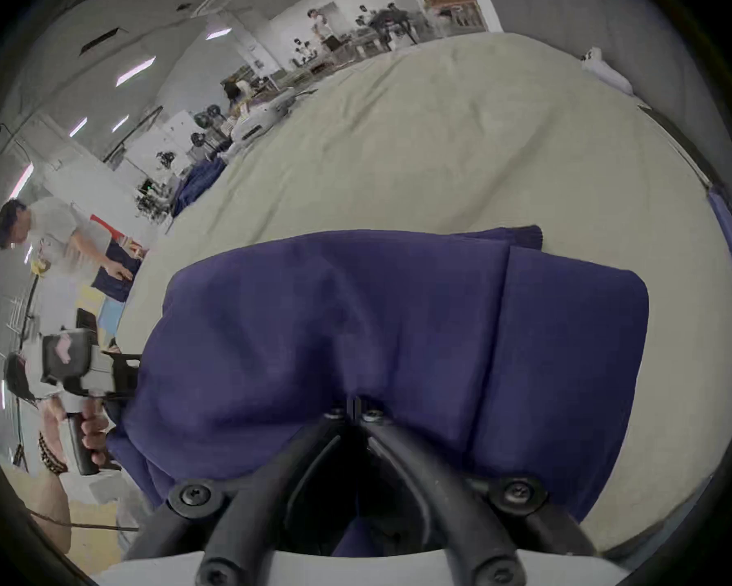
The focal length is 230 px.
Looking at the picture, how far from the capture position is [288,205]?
0.237m

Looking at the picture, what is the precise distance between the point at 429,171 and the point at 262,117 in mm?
569

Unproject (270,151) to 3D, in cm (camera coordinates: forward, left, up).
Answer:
(38.1, 18.7, 28.1)

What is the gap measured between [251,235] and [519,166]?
0.276 m

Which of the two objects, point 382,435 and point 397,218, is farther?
point 397,218

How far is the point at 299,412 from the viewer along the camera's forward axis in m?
0.115

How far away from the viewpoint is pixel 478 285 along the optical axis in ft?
0.336

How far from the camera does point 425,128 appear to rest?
0.634ft

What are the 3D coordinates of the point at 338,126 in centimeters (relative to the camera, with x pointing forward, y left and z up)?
(28.8, 3.9, 24.9)

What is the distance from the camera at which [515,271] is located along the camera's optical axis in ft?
0.325

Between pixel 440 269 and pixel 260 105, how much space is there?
0.684 meters

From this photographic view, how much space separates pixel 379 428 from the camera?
0.074 m

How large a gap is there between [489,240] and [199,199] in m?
0.770

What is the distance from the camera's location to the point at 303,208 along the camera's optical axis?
8.66 inches

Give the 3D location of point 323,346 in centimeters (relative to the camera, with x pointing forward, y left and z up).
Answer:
(12.2, 2.3, -2.9)

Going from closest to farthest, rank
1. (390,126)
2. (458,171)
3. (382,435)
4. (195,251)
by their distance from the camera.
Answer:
(382,435)
(458,171)
(390,126)
(195,251)

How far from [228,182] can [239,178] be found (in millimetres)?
69

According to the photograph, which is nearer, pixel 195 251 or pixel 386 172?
pixel 386 172

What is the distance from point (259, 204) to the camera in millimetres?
280

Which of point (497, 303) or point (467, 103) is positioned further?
point (467, 103)

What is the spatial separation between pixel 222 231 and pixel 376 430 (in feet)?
1.170

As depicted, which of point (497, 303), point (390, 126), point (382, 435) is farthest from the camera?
point (390, 126)

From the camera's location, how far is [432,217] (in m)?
0.144
